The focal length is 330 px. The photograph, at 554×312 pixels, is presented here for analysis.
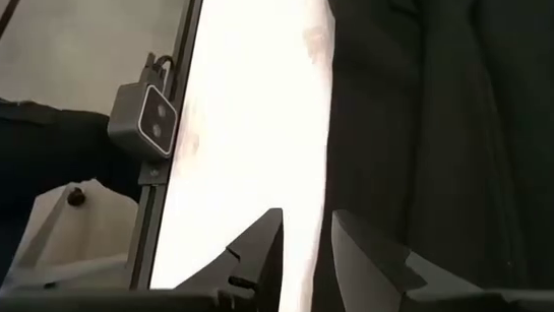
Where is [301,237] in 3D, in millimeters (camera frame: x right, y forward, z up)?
(17, 230, -57)

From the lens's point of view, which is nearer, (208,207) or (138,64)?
(208,207)

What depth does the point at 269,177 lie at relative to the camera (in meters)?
0.253

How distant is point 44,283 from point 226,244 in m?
0.958

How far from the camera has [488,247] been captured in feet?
0.632

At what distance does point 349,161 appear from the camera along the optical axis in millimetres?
241

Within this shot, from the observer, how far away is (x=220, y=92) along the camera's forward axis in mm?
294

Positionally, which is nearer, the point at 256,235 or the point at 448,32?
the point at 256,235

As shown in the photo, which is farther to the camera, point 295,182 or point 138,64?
point 138,64

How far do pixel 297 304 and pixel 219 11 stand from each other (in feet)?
0.951

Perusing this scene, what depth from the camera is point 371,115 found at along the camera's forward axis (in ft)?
0.832

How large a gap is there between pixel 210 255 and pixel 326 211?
8.8cm

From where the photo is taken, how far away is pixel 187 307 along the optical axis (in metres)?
0.033

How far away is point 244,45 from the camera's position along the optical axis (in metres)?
0.317

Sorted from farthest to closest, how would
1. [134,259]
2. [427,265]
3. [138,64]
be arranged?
[138,64], [134,259], [427,265]

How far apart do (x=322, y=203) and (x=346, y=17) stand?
0.169 meters

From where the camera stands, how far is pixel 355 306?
0.082 meters

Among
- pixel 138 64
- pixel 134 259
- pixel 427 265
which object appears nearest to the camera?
pixel 427 265

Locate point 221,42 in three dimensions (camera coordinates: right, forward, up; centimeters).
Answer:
(-5.5, 32.3, 11.1)

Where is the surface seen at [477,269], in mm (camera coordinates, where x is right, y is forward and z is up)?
(117, 189, -67)

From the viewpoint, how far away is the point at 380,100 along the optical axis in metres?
0.257

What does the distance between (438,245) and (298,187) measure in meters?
0.101

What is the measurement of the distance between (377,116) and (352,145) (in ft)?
0.102
